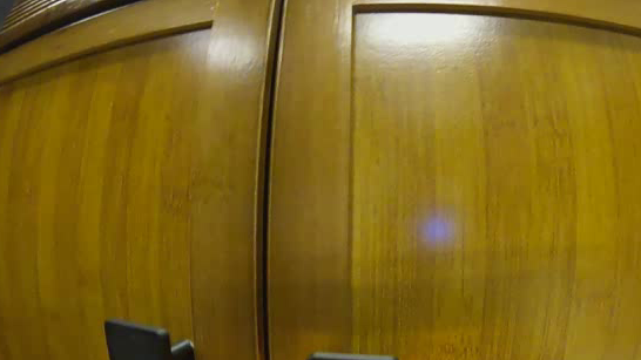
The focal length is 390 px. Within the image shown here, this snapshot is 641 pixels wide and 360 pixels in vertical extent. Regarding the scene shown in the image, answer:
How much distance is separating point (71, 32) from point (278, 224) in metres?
0.23

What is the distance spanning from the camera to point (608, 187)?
0.13m

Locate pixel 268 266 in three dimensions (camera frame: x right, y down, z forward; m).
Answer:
(-0.023, 0.043, 0.158)

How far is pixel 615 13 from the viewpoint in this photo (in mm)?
134

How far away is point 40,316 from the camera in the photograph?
0.600 feet

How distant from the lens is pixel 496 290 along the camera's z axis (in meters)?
0.14

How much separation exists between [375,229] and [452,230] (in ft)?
0.10

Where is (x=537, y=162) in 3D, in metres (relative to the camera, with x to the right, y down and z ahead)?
(0.091, -0.010, 0.139)

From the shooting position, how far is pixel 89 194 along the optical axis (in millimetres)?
183

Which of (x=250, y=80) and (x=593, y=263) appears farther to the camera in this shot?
(x=250, y=80)

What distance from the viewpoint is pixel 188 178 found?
16.9cm

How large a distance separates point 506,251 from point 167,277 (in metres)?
0.15

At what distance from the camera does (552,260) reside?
13.2 cm

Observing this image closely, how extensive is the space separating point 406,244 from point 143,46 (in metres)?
0.19

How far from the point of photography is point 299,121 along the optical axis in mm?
163

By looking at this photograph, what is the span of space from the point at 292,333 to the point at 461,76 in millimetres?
148

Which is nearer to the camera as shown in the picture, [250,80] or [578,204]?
[578,204]

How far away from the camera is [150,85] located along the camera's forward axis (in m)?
0.18

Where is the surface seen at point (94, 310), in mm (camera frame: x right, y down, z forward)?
(-130, 81, 173)

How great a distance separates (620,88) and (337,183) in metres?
0.15
